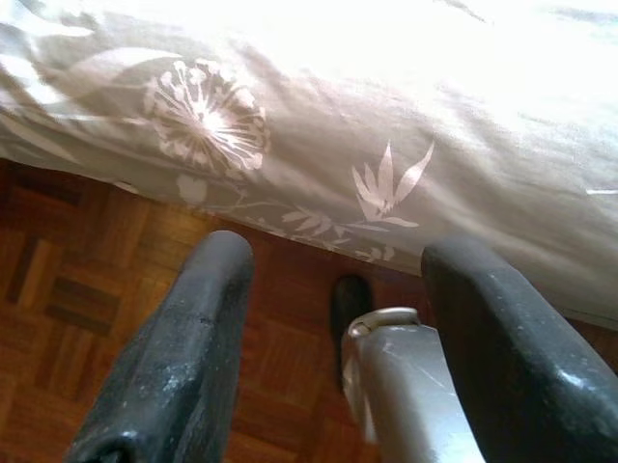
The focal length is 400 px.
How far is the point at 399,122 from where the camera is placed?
0.776ft

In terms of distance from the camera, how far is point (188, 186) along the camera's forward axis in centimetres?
32.8

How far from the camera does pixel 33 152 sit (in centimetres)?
32.0

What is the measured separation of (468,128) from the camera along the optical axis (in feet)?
0.760

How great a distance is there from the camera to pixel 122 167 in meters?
0.317

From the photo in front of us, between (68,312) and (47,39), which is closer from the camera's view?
(47,39)

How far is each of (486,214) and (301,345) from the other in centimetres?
50.6

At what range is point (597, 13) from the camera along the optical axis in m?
0.226

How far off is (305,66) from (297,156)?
56 millimetres

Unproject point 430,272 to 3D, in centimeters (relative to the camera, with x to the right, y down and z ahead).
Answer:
(3.1, 1.1, 10.0)

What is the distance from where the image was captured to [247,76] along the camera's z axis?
9.75 inches

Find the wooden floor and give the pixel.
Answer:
(76, 308)

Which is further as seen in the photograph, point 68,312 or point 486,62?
point 68,312

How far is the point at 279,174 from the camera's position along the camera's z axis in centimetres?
26.9

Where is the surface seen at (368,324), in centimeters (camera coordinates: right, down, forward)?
(5.1, 8.0, 33.2)

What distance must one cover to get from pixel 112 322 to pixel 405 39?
687mm

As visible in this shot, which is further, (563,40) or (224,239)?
(563,40)

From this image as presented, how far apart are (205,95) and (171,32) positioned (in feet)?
0.149

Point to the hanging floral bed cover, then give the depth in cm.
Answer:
(319, 125), 24.6 cm
